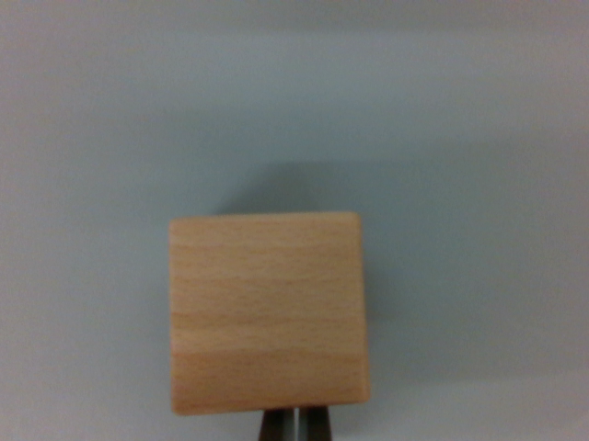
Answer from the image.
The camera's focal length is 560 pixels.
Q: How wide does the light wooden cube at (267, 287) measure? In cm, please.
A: about 4.4 centimeters
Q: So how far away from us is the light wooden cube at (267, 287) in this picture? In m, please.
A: about 0.128 meters
